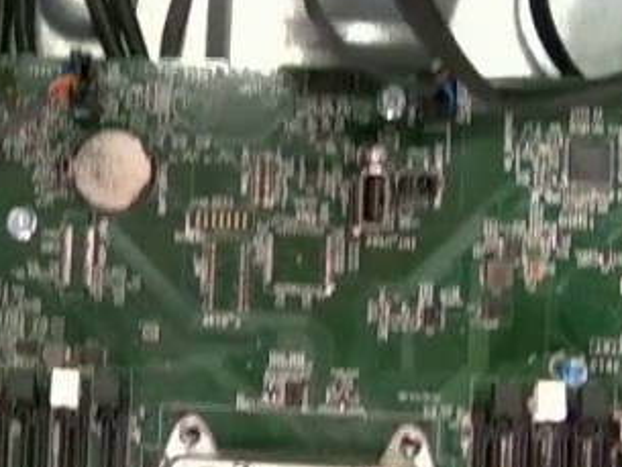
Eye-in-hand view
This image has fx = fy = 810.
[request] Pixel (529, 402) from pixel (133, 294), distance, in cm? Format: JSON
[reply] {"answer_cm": 10.1}
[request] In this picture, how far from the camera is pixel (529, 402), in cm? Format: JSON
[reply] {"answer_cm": 19.7}
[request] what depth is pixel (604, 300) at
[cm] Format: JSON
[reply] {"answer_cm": 21.5}
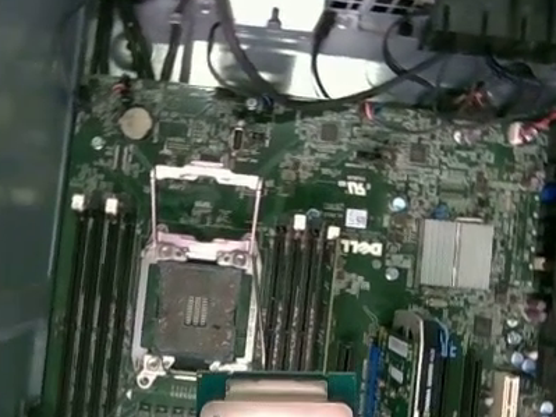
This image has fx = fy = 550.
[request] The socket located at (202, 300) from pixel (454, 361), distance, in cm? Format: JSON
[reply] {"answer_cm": 16.3}
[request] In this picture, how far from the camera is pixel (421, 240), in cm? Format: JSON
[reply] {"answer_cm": 35.0}
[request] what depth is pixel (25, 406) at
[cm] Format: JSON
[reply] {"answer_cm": 32.2}
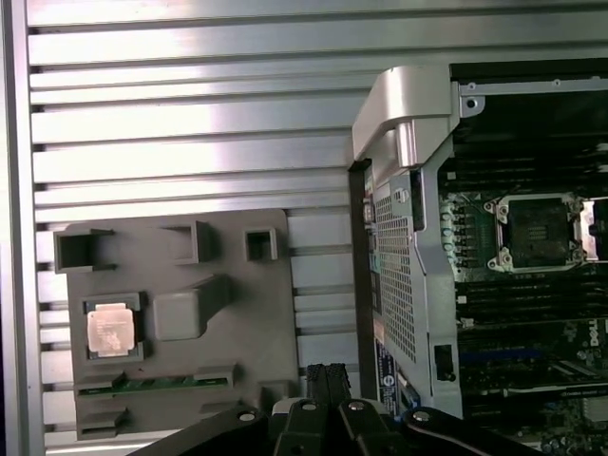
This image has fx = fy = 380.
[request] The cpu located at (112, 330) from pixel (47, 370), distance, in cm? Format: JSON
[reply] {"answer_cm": 9.0}
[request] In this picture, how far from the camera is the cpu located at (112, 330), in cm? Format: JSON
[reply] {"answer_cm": 34.9}
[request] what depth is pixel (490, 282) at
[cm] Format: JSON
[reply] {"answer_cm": 35.8}
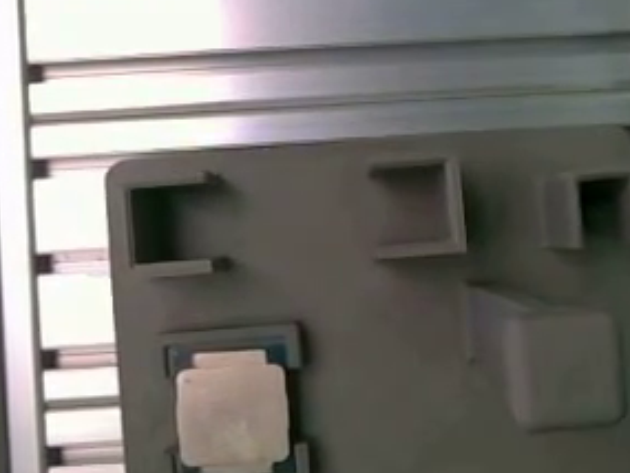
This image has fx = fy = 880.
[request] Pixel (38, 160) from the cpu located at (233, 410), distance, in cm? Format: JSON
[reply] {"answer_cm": 13.3}
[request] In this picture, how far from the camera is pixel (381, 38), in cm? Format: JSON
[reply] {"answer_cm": 36.5}
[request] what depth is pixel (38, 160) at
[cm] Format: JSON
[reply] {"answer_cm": 37.3}
